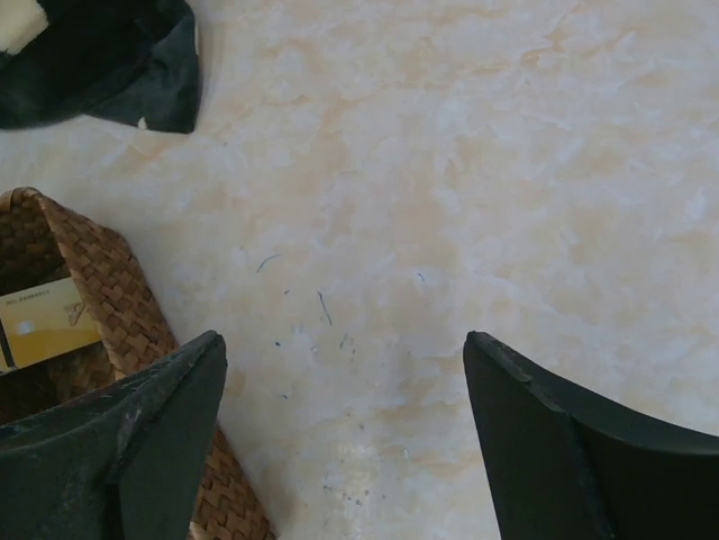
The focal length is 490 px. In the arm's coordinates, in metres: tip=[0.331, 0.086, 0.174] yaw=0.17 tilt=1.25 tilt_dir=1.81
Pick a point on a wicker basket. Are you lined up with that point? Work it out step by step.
Wicker basket: at (27, 244)
Spot straight below the gripper: (402, 401)
Offset right in the picture ≈ -0.250 m
Offset up in the picture ≈ 0.104 m
Picture right, in the arm's axes = (cos(yaw), sin(yaw)) = (cos(0.17), sin(0.17)) = (0.986, 0.169)
Picture up, in the arm's axes = (-sin(yaw), cos(yaw)) = (-0.169, 0.986)
Move = offset right × picture right + offset up × picture up = -0.250 × (0.986, 0.169) + 0.104 × (-0.169, 0.986) = (-0.264, 0.060) m
Goal = tip + move = (0.331, 0.086) + (-0.264, 0.060) = (0.067, 0.146) m
Length of the move = √((-0.264)² + 0.060²) = 0.271 m
Lined up (within 0.02 m)? 0.271 ≥ 0.02, so no
